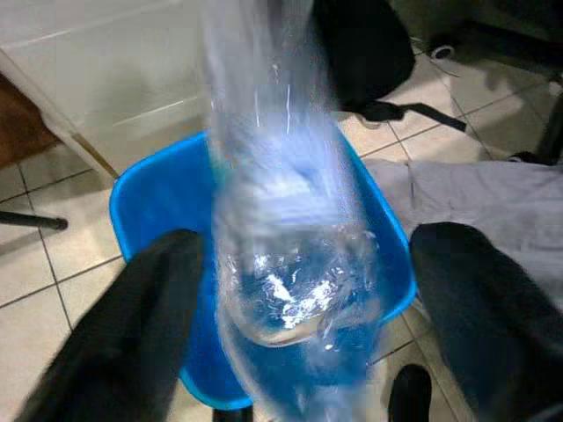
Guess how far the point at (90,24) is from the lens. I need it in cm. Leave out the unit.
33.4
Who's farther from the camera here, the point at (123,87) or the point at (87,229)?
point at (87,229)
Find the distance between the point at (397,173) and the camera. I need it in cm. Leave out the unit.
74.1
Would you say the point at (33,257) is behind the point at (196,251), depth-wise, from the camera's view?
yes
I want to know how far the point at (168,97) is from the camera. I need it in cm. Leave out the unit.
49.7
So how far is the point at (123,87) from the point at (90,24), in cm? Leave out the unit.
10.9
